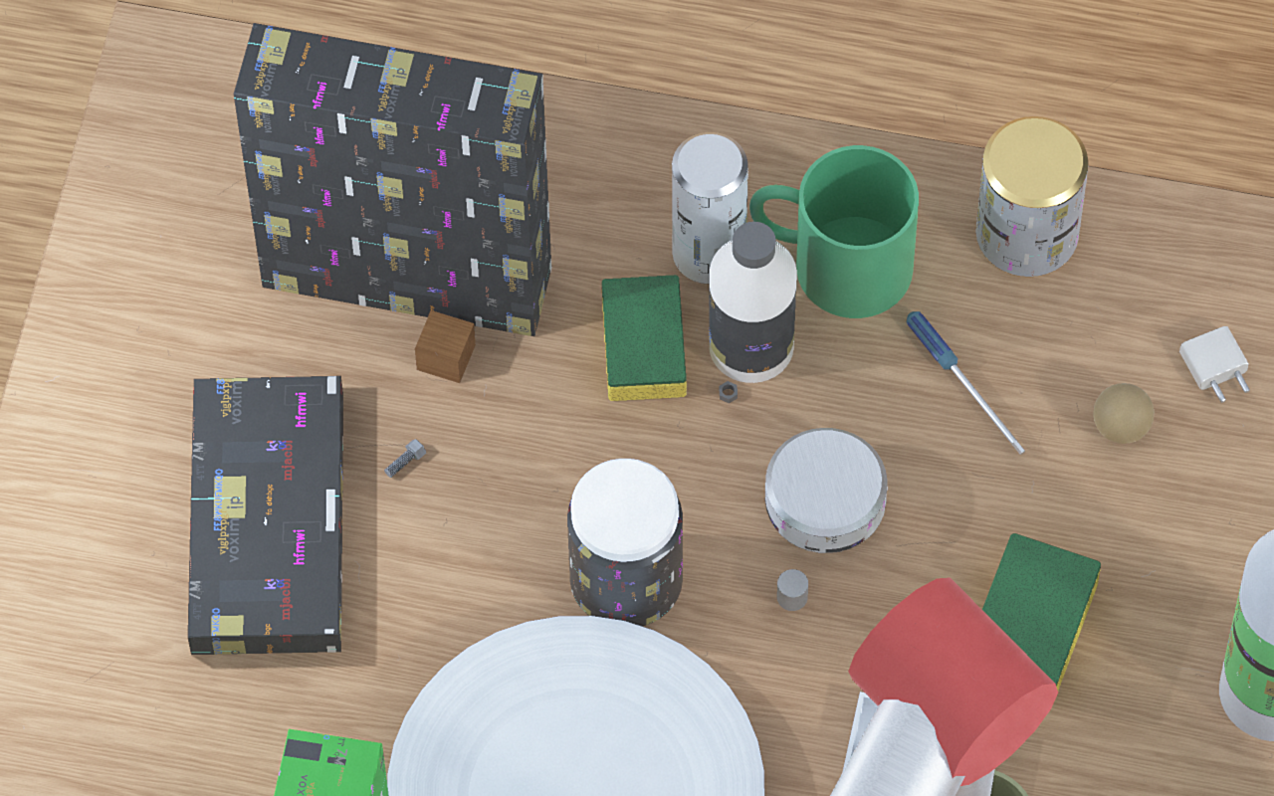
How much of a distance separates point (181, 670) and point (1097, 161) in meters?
1.34

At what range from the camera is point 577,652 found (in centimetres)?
362.0

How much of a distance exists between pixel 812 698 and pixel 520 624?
0.684ft

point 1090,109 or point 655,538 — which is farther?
point 1090,109

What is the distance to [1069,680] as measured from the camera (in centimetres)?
362.4

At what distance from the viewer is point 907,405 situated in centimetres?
372.3

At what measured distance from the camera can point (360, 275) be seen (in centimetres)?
372.1

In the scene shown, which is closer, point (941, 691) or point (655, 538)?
point (941, 691)

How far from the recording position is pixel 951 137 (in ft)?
15.41

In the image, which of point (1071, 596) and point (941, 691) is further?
point (1071, 596)

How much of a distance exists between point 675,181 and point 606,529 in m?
0.27

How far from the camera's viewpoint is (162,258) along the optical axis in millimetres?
3782

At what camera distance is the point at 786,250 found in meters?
3.66

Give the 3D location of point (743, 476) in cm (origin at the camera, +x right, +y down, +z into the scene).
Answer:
(7.5, 5.5, 369.8)

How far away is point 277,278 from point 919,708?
907 millimetres

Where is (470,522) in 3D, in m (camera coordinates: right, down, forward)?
(-0.117, 0.088, 3.683)

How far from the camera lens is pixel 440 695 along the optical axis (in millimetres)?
3600
